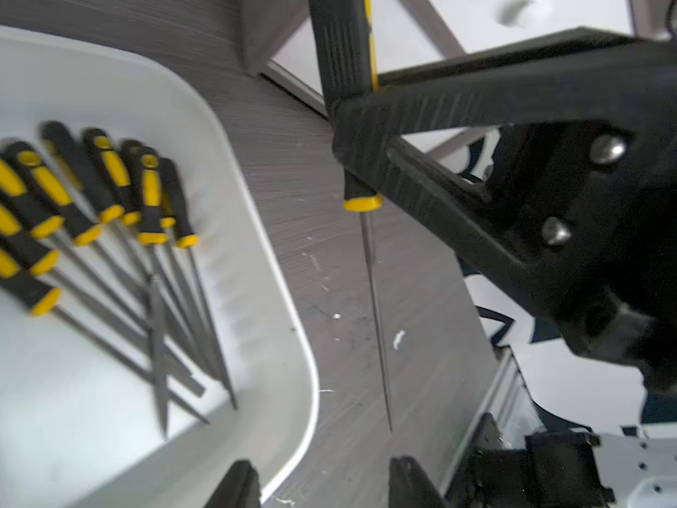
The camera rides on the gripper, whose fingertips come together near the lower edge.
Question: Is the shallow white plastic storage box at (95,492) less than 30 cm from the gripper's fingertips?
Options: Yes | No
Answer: Yes

